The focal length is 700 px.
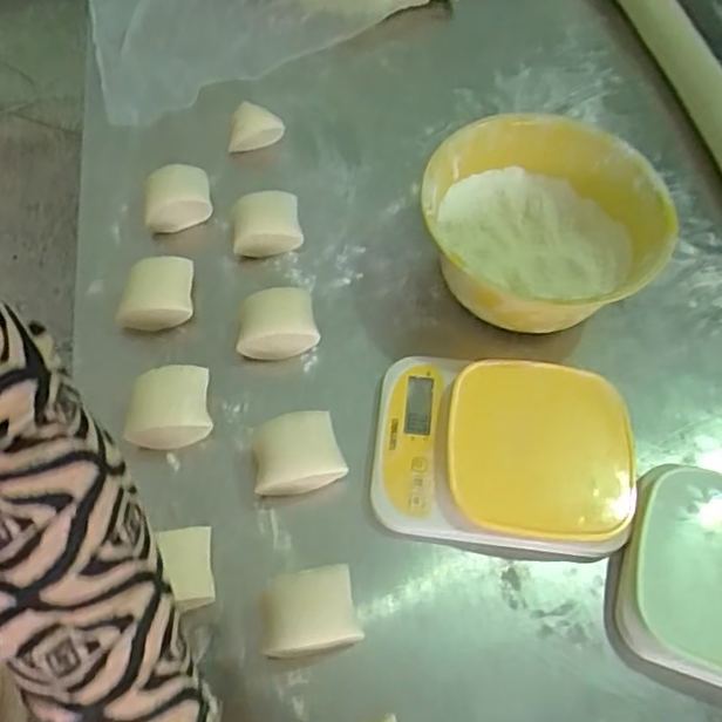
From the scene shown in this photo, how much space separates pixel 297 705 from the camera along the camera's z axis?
46.6 cm

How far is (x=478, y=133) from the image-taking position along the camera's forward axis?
2.032ft

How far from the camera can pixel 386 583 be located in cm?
50.9

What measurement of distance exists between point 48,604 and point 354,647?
0.255 meters

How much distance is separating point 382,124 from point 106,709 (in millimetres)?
600

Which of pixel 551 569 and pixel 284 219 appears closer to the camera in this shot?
pixel 551 569

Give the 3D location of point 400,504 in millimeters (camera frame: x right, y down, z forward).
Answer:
(30, 108, 524)

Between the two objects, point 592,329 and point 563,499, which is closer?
point 563,499

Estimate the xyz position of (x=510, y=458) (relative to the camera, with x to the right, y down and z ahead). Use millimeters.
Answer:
(112, 74, 523)

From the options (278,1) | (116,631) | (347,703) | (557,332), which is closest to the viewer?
(116,631)

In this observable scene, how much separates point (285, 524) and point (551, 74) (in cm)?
58.8

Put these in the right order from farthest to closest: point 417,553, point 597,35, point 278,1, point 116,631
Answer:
point 597,35 → point 278,1 → point 417,553 → point 116,631

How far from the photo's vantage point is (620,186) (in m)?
0.605

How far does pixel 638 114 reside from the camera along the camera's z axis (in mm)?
771

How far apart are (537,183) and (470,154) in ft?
0.257

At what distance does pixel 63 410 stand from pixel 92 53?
1.979 feet

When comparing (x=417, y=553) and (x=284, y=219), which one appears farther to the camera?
(x=284, y=219)

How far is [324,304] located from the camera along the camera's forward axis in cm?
63.4

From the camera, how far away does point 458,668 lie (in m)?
0.484

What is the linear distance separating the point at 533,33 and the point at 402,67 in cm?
18.8

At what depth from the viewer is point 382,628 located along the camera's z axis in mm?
493

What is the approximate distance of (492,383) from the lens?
0.550m

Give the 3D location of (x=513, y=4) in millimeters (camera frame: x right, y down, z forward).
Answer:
(193, -451, 879)
